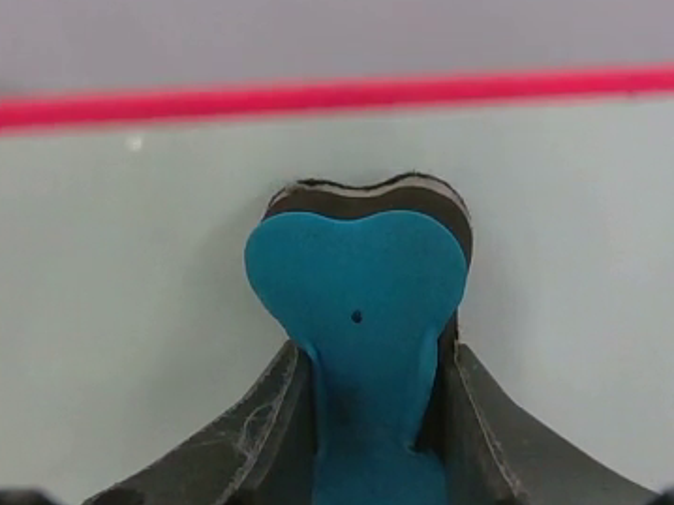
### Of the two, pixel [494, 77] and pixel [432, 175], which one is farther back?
Pixel [494, 77].

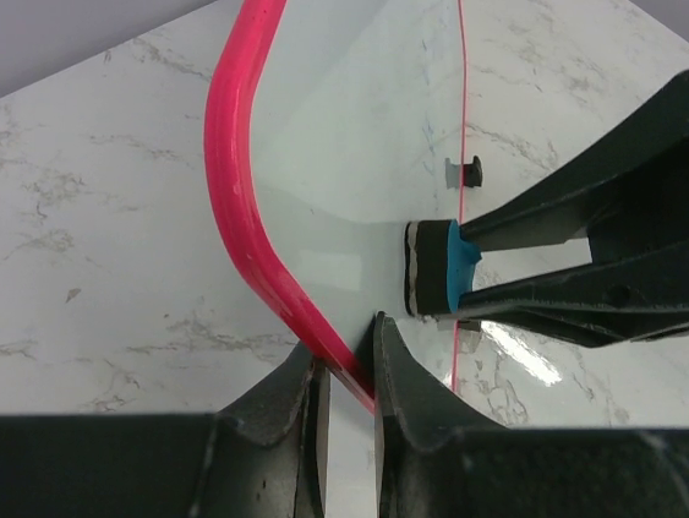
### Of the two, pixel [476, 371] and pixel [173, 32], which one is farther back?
Pixel [173, 32].

